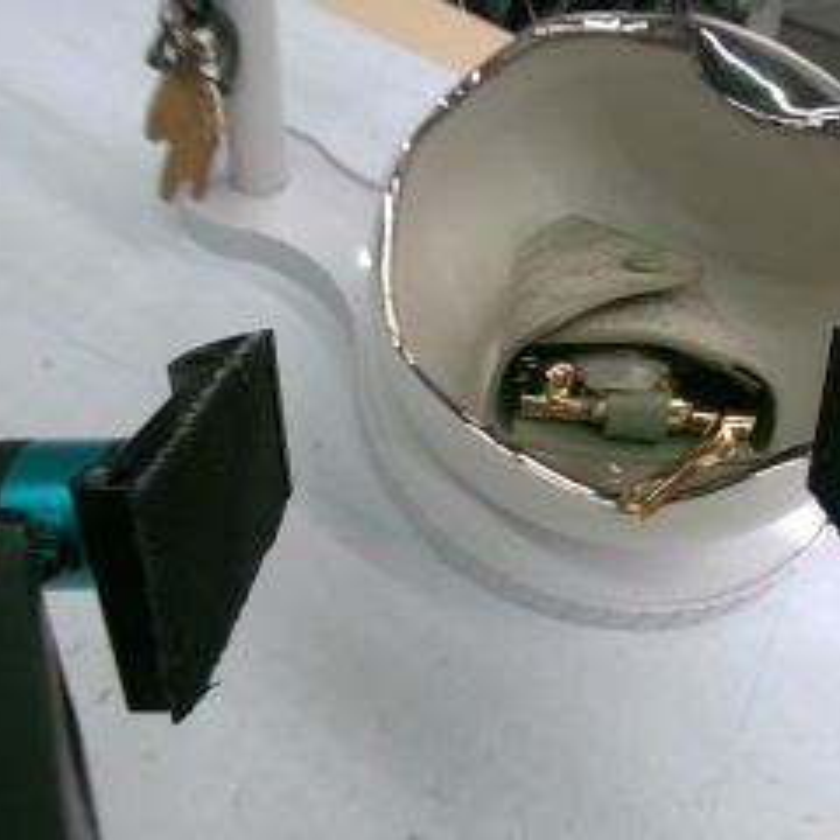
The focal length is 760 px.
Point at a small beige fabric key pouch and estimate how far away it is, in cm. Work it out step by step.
Location: (617, 316)
Opposite edges: (506, 326), (756, 362)
Span in the image = √((756 − 506)² + (362 − 326)²) = 253 px
Actual span ≈ 5.6 cm
Distance from the camera = focal length × actual span ÷ span in the image = 760 × 5.6 ÷ 253 = 16.8 cm
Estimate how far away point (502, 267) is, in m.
0.20
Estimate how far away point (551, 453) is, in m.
0.17
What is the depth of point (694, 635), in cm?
22.4
